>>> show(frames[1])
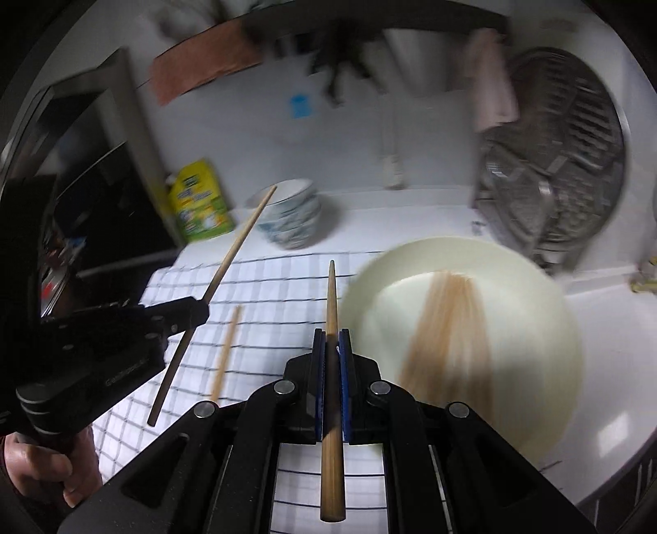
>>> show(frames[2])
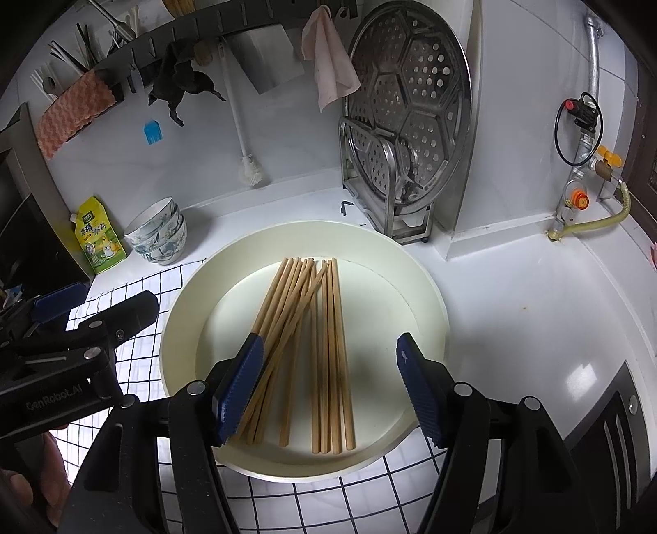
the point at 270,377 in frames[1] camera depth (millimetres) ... 289
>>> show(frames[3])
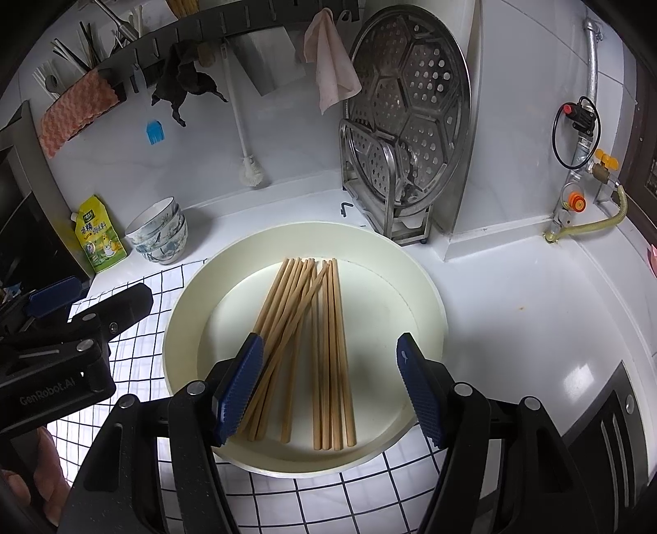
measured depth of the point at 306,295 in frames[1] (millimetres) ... 370
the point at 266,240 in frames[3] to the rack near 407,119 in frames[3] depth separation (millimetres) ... 77
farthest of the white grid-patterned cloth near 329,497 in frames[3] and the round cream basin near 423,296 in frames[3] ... round cream basin
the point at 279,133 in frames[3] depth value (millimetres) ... 414
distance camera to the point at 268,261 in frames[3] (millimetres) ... 345
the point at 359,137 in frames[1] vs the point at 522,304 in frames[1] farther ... point at 359,137 in frames[1]
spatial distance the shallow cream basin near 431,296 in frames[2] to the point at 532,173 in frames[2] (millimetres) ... 307
